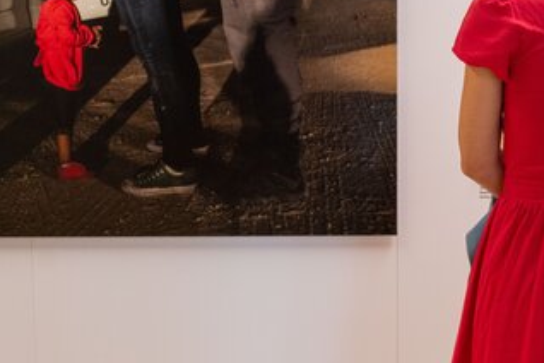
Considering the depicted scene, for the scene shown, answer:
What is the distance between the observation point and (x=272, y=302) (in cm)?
275

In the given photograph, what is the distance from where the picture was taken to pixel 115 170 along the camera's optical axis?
272cm

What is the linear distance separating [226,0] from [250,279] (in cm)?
90

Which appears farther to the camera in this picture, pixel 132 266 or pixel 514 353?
pixel 132 266

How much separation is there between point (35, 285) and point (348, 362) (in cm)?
104

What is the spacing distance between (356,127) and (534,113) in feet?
3.73

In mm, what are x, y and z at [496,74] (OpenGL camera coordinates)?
(412, 196, -1460)

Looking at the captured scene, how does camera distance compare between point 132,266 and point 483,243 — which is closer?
point 483,243

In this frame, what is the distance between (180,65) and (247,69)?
207 mm

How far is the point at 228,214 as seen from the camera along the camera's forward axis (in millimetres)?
2685

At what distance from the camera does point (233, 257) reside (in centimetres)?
274

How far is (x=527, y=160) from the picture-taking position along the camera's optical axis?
1.52 m

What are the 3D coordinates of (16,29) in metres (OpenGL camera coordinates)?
(-0.78, 0.47, -2.68)

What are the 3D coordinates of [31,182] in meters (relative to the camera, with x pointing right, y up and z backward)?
(-0.74, 0.00, -2.76)

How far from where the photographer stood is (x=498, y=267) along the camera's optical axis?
1.58m

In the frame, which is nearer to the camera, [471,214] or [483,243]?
[483,243]

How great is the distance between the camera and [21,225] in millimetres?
2789

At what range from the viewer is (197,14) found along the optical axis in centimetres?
259

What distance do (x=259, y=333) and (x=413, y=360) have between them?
51 centimetres

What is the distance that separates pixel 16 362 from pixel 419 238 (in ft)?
4.50

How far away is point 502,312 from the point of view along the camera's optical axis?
1.56 metres
